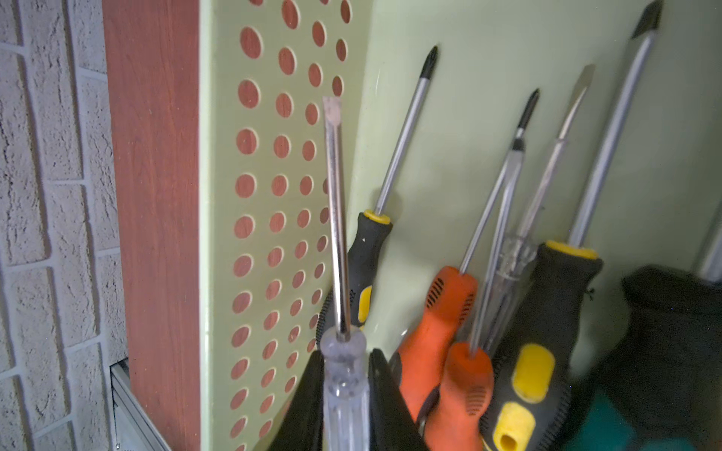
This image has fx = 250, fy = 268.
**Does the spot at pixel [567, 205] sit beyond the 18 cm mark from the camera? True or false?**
false

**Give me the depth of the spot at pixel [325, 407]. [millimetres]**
82 mm

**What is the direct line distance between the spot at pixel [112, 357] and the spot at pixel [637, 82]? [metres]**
0.715 m

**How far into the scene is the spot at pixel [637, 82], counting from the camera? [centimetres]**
8.2 cm

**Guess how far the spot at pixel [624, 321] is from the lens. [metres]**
0.091 m

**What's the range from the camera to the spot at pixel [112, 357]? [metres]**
0.467 m

